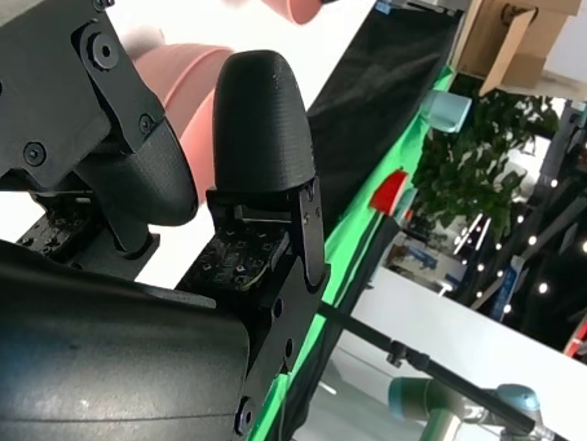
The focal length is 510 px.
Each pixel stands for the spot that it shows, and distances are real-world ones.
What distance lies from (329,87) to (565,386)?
1.346 m

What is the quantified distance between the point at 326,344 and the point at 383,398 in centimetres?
59.8

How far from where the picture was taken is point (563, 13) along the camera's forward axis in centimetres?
178.3

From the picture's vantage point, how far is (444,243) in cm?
450.2

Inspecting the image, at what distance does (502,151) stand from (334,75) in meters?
2.438

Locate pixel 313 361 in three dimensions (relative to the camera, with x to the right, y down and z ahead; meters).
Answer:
(0.047, 0.341, 1.255)

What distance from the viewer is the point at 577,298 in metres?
4.527

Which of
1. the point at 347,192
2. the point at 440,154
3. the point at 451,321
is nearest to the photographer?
the point at 347,192

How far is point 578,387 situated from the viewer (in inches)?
67.94

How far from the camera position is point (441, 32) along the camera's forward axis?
106.5 cm

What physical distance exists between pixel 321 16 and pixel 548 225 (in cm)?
474.3

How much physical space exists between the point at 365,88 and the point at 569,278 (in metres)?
4.413

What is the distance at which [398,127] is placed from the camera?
0.999 meters

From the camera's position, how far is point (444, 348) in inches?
67.93

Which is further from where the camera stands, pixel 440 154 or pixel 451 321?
pixel 440 154

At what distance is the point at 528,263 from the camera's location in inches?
193.80

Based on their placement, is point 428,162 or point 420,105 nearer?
point 420,105

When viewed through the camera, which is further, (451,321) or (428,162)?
(428,162)

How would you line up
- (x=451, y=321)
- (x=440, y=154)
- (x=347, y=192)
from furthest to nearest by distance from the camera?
(x=440, y=154), (x=451, y=321), (x=347, y=192)

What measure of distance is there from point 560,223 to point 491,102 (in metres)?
2.248

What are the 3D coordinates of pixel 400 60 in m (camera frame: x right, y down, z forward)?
(0.216, -0.327, 1.043)

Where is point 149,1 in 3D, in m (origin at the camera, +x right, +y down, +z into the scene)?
(-0.094, -0.142, 0.322)

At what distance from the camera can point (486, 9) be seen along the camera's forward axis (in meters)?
1.837
